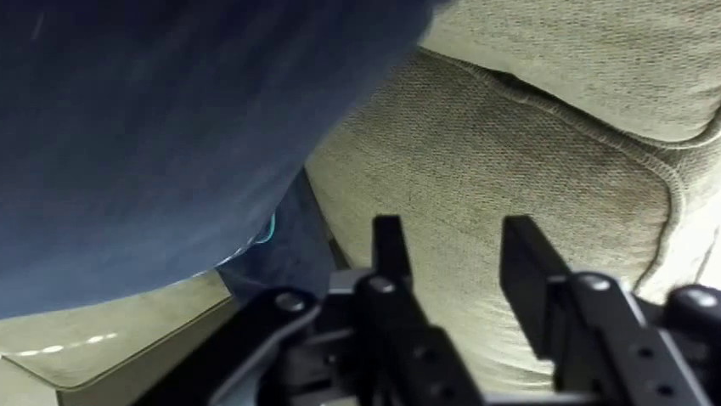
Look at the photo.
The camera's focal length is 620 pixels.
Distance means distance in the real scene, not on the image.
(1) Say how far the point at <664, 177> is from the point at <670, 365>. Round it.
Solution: ~36 cm
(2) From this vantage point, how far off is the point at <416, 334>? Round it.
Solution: ~10 cm
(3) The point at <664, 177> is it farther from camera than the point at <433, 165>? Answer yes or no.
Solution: no
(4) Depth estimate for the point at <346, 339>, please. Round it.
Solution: ~12 cm
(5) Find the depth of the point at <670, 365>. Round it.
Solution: ~10 cm
